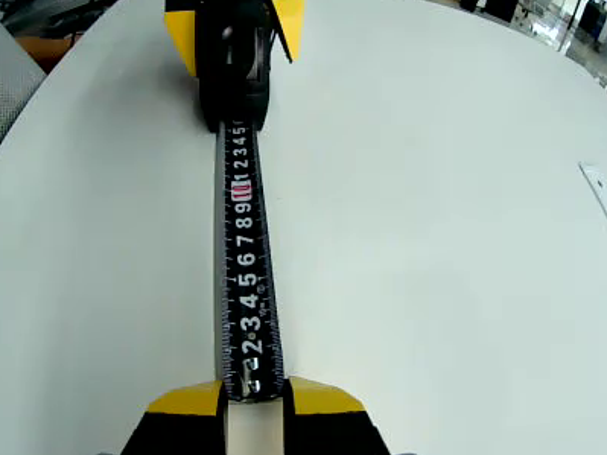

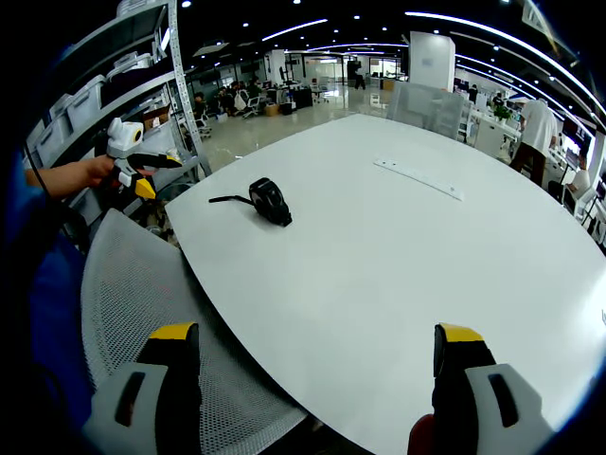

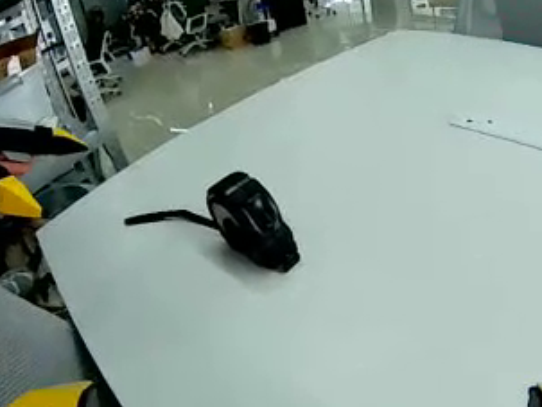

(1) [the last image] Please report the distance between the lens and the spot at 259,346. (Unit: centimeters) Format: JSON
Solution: {"answer_cm": 31.2}
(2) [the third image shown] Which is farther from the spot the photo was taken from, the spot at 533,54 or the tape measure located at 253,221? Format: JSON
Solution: {"answer": "spot at 533,54"}
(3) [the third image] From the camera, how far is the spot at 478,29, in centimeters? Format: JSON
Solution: {"answer_cm": 97.3}
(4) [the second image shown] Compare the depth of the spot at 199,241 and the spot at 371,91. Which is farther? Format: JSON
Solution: {"answer": "spot at 371,91"}
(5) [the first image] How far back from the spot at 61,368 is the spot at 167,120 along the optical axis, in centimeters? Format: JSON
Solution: {"answer_cm": 9.5}
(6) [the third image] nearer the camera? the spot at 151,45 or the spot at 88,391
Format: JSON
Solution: {"answer": "spot at 88,391"}
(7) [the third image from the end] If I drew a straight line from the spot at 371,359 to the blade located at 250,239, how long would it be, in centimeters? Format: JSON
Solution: {"answer_cm": 8.0}
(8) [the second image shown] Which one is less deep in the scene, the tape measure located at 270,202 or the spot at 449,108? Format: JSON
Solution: {"answer": "tape measure located at 270,202"}
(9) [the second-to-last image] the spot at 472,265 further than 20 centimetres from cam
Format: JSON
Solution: {"answer": true}
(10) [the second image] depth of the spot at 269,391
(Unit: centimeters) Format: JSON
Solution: {"answer_cm": 20.9}
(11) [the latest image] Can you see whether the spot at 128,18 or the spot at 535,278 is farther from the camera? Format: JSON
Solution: {"answer": "spot at 128,18"}
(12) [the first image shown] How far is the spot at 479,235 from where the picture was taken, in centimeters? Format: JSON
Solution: {"answer_cm": 18.5}
